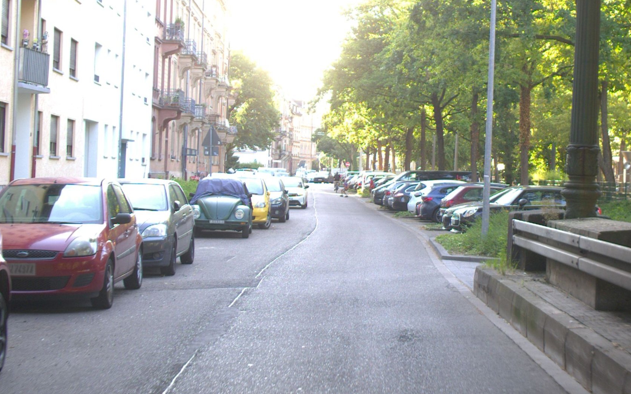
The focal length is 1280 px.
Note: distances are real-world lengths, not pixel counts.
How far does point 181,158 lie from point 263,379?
6613cm

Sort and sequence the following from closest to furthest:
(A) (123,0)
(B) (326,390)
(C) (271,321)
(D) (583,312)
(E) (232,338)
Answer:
(B) (326,390), (D) (583,312), (E) (232,338), (C) (271,321), (A) (123,0)

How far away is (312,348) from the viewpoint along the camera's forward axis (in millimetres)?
11381

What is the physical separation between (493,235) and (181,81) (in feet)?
168

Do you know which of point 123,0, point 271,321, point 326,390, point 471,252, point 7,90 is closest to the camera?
point 326,390

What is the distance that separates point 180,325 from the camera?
13.3 metres

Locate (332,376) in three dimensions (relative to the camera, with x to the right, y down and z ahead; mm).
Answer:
(135, 1380, 9957)

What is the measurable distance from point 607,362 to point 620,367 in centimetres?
37

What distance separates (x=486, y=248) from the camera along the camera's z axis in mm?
25007

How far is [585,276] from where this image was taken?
12056 millimetres

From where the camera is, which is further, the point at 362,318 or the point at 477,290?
the point at 477,290

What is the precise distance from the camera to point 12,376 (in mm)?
9756

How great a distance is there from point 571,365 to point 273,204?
26.3 m

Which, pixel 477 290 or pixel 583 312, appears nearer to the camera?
pixel 583 312

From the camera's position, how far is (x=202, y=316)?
1402cm

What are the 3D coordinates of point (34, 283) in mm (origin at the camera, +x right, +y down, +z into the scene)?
(-2979, 914, 13664)

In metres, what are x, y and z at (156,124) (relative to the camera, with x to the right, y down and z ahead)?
(-7.81, -3.52, 63.19)

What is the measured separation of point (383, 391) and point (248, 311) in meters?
5.69

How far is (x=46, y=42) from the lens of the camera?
36968mm

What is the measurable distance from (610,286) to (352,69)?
179 ft

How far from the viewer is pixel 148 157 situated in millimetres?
61289

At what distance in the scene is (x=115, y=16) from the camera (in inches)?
1951

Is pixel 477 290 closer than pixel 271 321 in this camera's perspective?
No
